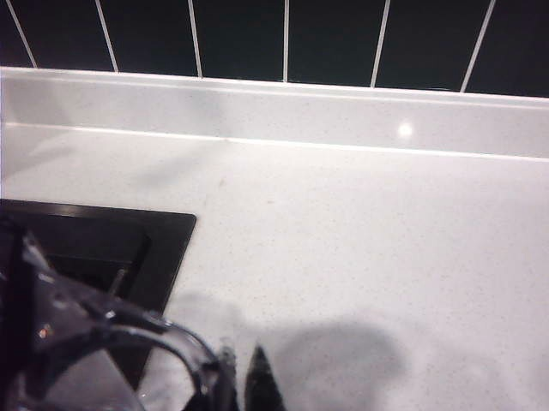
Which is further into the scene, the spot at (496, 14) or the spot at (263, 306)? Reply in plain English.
That would be the spot at (496, 14).
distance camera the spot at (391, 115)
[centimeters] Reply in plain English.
Roughly 34.5 centimetres from the viewpoint.
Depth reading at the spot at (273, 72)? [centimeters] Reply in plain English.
34.1 centimetres.
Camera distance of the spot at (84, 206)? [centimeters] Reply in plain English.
About 30.2 centimetres from the camera.
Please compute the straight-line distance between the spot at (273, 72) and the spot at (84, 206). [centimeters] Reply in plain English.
They're about 19.0 centimetres apart.
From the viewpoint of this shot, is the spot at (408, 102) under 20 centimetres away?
no
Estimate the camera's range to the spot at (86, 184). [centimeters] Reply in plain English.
Roughly 32.8 centimetres from the viewpoint.
